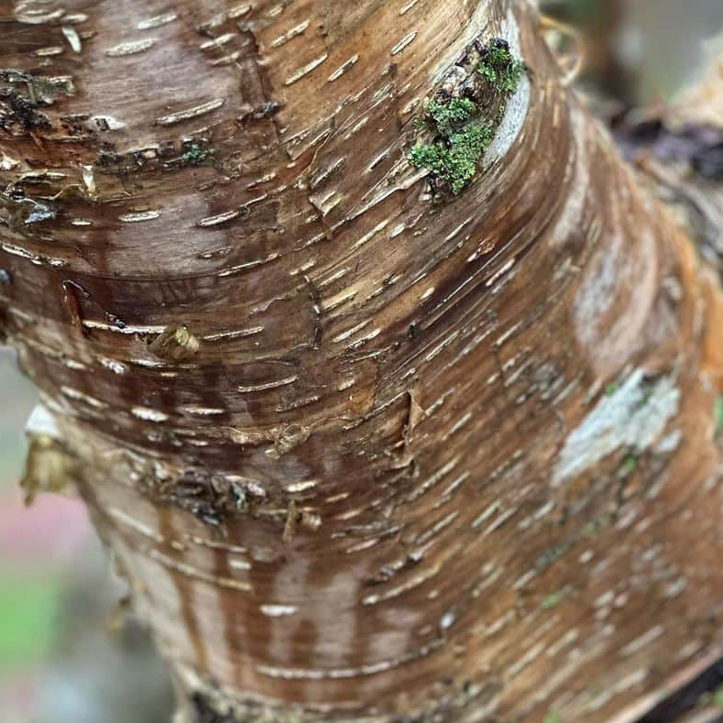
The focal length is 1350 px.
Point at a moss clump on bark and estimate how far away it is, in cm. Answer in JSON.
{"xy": [466, 118], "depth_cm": 36.5}
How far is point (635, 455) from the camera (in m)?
0.47
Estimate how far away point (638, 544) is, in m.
0.48
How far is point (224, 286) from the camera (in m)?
0.36
